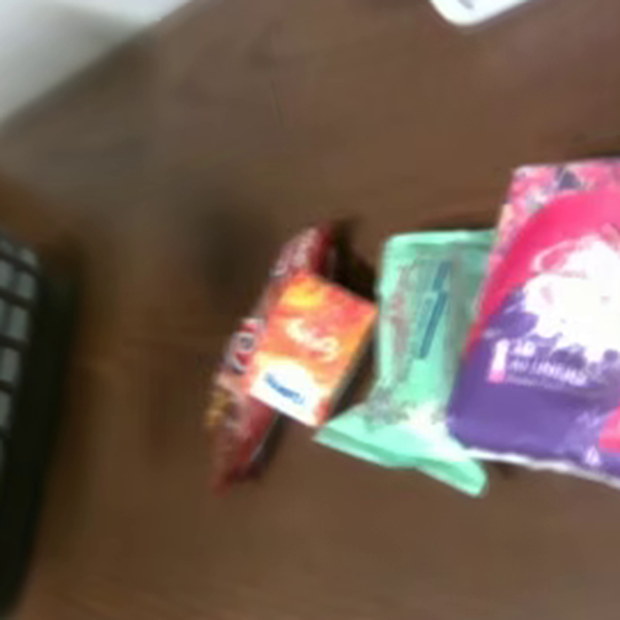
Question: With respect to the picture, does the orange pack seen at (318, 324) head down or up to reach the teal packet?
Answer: down

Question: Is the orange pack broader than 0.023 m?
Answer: yes

